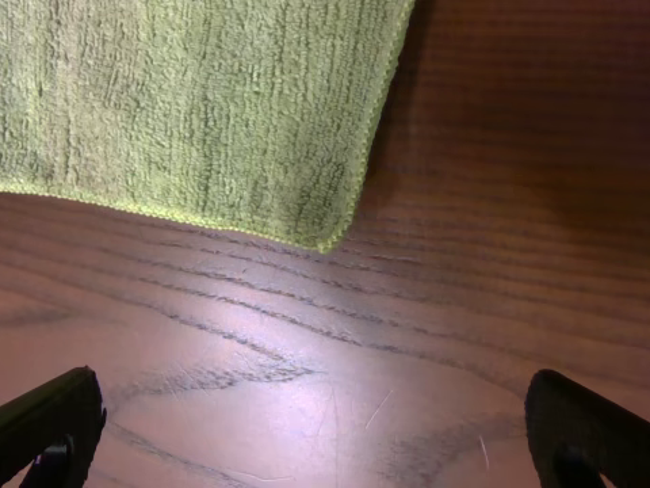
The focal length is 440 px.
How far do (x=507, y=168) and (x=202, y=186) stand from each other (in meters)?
0.105

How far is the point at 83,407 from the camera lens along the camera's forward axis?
0.284ft

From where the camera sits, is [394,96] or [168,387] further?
[168,387]

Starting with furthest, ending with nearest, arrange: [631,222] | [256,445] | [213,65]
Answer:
[256,445]
[213,65]
[631,222]

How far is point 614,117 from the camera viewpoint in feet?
0.427

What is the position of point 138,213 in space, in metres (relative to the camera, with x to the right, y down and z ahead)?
(-0.074, -0.012, 0.171)

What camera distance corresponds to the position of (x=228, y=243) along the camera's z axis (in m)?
0.165

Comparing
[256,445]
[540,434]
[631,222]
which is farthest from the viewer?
[256,445]

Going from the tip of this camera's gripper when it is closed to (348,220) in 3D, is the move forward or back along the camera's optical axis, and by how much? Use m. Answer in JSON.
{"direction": "forward", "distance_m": 0.057}

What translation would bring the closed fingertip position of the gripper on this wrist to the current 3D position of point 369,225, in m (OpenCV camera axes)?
(0.019, -0.041, 0.057)

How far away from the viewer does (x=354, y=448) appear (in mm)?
167

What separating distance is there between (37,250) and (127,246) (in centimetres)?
4.7

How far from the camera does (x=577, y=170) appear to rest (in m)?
0.135

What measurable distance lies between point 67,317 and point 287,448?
4.38 inches

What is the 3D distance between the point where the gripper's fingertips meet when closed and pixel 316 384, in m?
0.074

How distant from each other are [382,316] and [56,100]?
155 millimetres

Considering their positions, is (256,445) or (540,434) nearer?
(540,434)

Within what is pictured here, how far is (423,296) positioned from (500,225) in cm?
3.4

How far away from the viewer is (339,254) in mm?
156

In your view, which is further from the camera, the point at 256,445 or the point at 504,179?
the point at 256,445

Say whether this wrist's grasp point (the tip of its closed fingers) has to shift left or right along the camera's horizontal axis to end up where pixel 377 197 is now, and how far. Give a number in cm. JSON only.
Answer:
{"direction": "right", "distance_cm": 2.2}

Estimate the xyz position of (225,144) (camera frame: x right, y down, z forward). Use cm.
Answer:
(-3.6, -3.6, 15.8)

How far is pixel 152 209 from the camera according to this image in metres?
0.168

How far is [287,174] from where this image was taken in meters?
0.155

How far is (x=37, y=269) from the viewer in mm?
188

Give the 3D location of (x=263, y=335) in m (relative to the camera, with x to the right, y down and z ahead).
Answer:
(-0.024, 0.035, 0.168)
